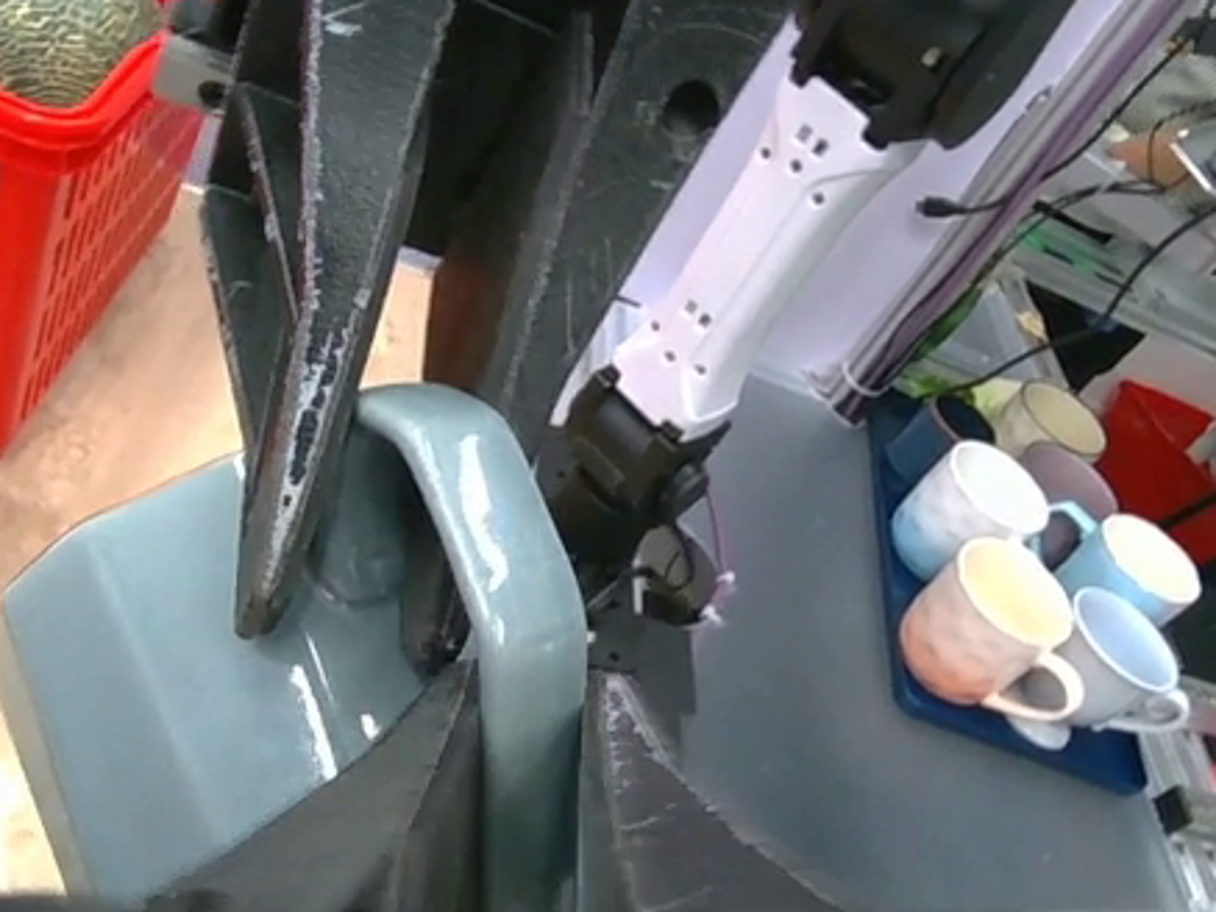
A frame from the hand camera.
Looking at the picture, what's the actual width of the mug at pixel (986,624) (inches)? Roughly is fine.
5 in
What's the distance to the mug at pixel (986,624) from the camera position (inches)? Roughly is fine.
28 in
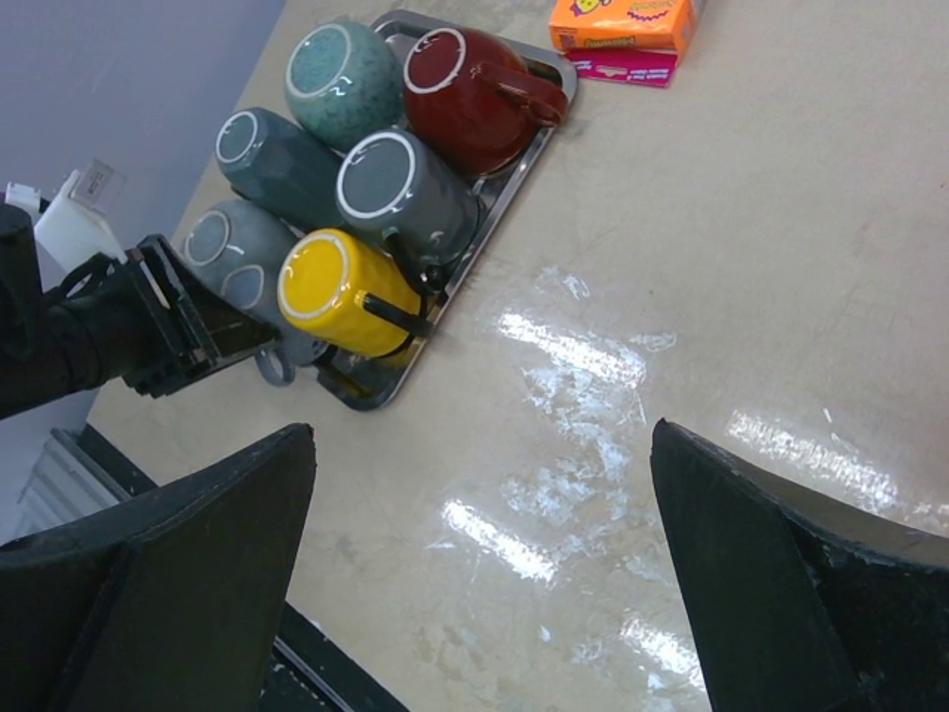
Looking at the picture, what's the actual width of the yellow mug at pixel (344,292) (inches)? Roughly is fine.
3 in
What's the distance to the small grey ceramic mug at pixel (396,192) from the camera position (inches)? Roughly is fine.
17 in
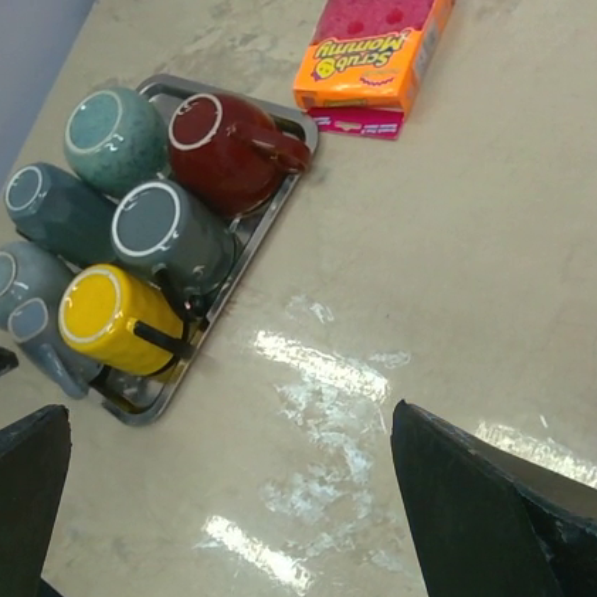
What's the distance to the yellow mug at pixel (116,319) from the camera position (inches)? Roughly is fine.
19 in
